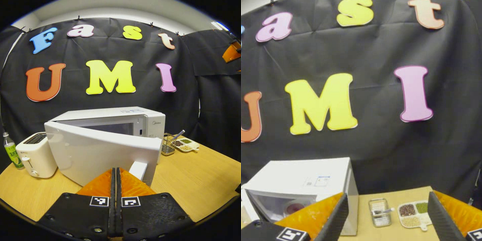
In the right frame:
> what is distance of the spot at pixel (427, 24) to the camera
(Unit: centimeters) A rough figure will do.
69 cm
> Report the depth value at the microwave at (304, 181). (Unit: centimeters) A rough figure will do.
52 cm
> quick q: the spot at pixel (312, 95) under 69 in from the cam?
yes
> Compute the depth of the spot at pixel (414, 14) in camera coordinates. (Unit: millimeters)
682 mm
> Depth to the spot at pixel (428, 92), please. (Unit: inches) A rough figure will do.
30 in
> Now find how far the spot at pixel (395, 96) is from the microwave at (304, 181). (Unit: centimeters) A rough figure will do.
59 cm
